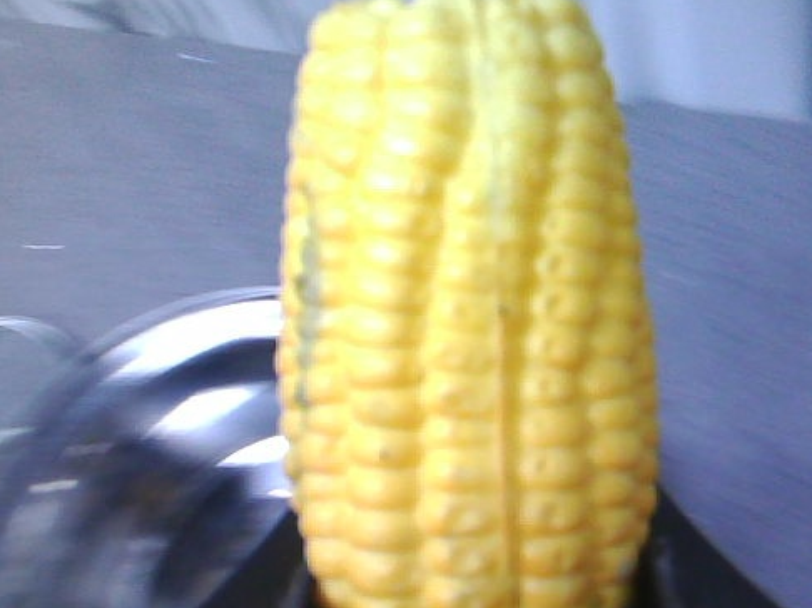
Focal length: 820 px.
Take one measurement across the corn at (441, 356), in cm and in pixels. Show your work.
Real size ≈ 3.9 cm
Opposite edges: (278, 367), (651, 342)
Apparent size = √((651 − 278)² + (367 − 342)²) = 374 px
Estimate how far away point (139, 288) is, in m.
0.590
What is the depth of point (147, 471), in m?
0.381
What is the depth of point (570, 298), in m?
0.077
